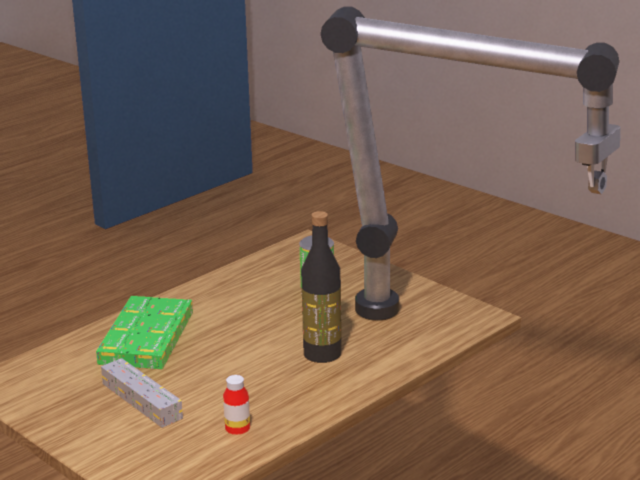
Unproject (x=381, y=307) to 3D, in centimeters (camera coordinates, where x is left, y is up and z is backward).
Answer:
(-12.6, -13.9, -270.7)

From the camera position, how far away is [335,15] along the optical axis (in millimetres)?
2483

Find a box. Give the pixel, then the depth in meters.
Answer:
[142, 392], 2.413 meters

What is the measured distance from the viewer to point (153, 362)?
2558 millimetres

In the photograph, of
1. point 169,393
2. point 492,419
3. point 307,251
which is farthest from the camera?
point 492,419

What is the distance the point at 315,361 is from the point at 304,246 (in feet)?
1.036

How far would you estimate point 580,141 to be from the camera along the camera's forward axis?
2.437 metres

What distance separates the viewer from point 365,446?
3724 millimetres

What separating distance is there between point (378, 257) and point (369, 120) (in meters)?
0.284

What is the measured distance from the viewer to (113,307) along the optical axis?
4.501 m

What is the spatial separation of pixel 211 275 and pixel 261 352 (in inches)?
14.28

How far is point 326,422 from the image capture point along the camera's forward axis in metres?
2.384

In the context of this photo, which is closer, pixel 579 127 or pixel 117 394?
pixel 117 394

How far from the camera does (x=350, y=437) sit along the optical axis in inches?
148.28

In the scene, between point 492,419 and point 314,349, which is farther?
point 492,419

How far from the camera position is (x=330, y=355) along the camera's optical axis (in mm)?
2570

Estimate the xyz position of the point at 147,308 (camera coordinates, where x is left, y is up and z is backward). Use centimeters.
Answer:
(35.6, -14.2, -272.2)

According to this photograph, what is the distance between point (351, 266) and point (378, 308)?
26.2cm
